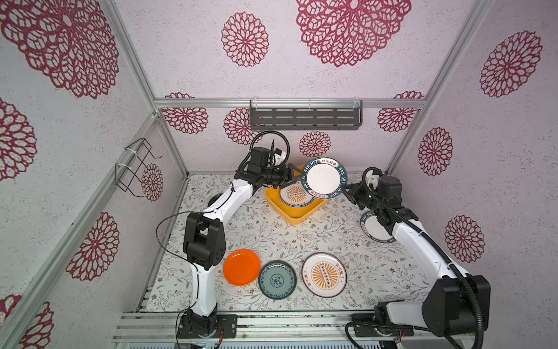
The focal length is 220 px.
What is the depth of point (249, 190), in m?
0.660
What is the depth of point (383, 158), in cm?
122.0
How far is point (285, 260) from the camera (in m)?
0.913
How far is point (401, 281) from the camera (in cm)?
85.9
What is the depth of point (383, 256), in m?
0.924
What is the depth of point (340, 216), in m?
1.057
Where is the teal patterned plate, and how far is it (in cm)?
(277, 279), 85.9 cm
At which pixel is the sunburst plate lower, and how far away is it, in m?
(323, 274), 0.870 m
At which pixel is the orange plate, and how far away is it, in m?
(241, 267), 0.875 m
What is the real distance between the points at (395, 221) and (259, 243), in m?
0.572
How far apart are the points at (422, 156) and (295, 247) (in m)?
0.742
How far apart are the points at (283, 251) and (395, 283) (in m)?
0.462
